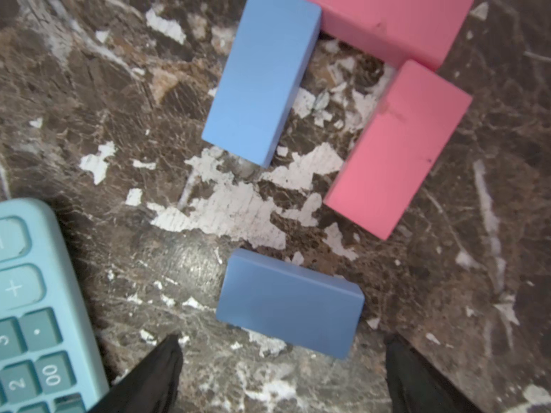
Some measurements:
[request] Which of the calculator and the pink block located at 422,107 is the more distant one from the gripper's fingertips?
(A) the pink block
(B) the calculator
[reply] B
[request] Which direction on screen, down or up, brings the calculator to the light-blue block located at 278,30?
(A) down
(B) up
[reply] B
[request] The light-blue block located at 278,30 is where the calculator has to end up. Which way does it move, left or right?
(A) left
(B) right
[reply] B
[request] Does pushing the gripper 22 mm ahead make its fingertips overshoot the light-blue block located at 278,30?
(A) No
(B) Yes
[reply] A
